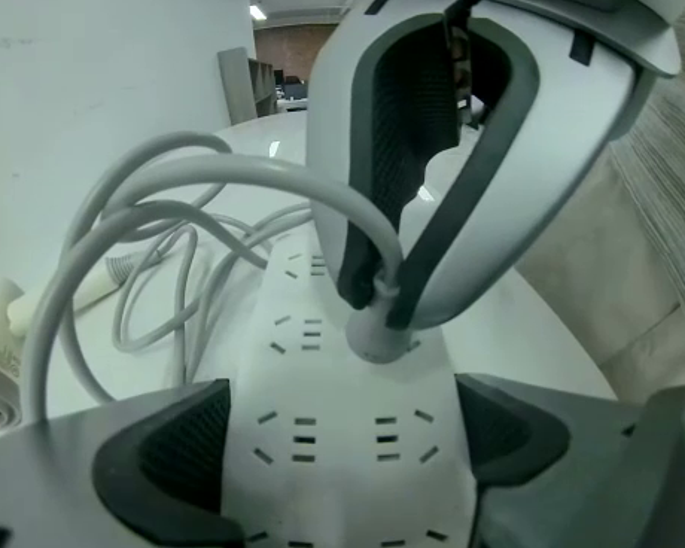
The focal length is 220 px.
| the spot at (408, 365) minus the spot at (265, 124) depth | -431 millimetres |
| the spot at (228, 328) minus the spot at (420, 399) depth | 51 millimetres |
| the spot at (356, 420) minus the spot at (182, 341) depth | -44 millimetres |
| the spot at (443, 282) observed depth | 61 millimetres |
